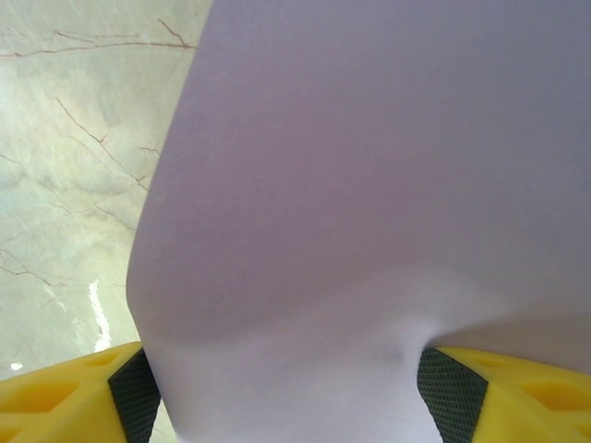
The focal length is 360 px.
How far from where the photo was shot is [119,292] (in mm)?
126

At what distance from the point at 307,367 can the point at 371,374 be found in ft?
0.056

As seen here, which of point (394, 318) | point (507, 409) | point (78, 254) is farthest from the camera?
point (78, 254)

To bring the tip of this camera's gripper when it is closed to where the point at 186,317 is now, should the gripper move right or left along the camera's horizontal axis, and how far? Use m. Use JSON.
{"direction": "left", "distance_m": 0.029}

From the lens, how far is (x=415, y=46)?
6.1 centimetres

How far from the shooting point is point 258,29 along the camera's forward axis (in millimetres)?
69

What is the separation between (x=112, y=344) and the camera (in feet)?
0.470

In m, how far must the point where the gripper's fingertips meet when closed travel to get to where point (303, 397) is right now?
0.018

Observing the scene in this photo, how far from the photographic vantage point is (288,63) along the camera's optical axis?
0.070 m

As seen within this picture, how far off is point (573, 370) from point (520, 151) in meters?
0.051

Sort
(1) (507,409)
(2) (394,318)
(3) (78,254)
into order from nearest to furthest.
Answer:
(1) (507,409), (2) (394,318), (3) (78,254)

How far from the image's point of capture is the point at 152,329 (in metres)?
0.095

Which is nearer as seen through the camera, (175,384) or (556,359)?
(556,359)

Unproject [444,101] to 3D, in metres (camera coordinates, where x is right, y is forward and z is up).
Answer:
(0.027, 0.063, 0.021)

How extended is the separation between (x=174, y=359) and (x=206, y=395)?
0.015 m

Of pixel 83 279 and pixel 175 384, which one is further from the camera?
pixel 83 279

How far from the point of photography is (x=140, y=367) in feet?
0.271

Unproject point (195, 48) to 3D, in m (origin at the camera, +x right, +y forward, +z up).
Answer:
(-0.020, 0.076, 0.037)

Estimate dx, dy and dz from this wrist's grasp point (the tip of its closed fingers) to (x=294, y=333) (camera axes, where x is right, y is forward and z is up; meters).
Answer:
(-0.001, 0.002, 0.006)

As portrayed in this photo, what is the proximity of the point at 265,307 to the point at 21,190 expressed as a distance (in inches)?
3.73

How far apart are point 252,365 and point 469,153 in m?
0.075

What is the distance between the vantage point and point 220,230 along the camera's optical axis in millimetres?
90

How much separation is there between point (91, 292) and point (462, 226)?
125 mm

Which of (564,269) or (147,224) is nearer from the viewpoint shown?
(564,269)

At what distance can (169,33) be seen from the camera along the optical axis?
0.253 ft

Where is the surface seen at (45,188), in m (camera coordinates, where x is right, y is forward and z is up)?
(-0.079, 0.116, 0.011)

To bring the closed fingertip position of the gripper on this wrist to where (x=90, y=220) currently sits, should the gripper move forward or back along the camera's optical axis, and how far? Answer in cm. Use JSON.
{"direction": "forward", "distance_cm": 2.2}
